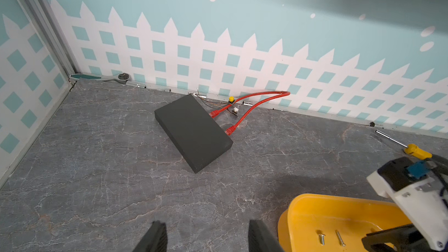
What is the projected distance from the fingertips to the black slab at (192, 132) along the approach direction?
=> About 0.281 m
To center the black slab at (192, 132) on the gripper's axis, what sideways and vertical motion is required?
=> Left 0.025 m; down 0.095 m
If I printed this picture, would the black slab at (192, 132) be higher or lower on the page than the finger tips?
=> Higher
